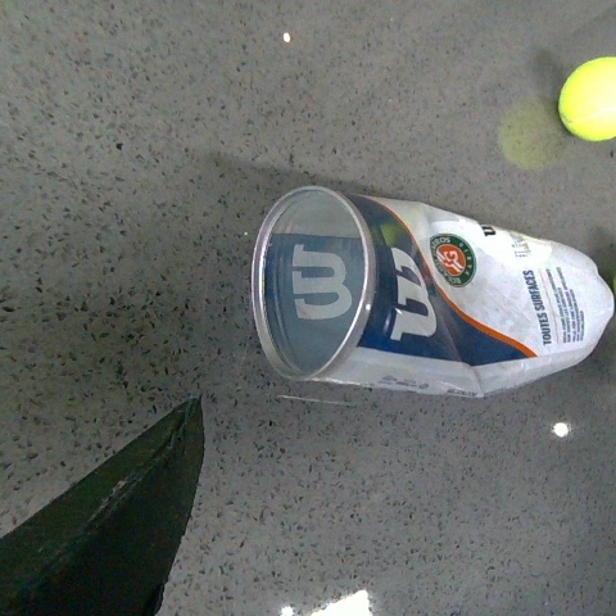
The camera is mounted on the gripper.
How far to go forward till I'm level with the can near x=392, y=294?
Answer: 8.0 cm
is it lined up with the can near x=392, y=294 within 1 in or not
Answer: yes
